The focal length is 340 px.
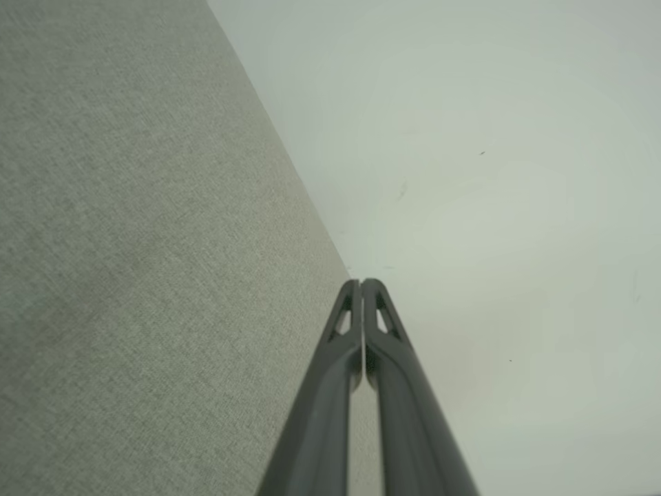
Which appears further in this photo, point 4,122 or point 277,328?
point 277,328

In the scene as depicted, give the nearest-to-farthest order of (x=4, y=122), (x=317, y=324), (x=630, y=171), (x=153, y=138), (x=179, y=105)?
(x=4, y=122) < (x=153, y=138) < (x=179, y=105) < (x=317, y=324) < (x=630, y=171)

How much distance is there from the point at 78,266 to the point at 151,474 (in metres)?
0.091

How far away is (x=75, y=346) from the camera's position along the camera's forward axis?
0.434 ft

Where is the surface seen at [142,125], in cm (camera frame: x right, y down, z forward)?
(-10.6, -6.9, 19.3)

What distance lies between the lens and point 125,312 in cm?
15.2

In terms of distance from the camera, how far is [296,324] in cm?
27.3

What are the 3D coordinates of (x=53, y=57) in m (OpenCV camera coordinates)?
(-0.129, -0.089, 0.157)

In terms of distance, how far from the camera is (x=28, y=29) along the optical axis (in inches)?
5.92

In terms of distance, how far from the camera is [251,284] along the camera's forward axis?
234mm

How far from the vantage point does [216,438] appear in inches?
6.91

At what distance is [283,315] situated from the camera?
259mm

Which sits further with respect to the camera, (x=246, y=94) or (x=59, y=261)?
(x=246, y=94)

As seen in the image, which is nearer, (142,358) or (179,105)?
(142,358)

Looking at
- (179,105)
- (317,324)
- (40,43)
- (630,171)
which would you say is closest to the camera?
(40,43)

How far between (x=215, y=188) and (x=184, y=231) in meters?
0.049

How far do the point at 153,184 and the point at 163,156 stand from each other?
0.92 inches

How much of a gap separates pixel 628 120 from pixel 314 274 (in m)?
0.437

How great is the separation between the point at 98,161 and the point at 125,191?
0.017m

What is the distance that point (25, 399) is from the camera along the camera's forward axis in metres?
0.115

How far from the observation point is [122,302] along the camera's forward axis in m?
0.152

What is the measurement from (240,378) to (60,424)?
0.090m

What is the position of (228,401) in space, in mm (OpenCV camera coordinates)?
(-55, 83, 188)
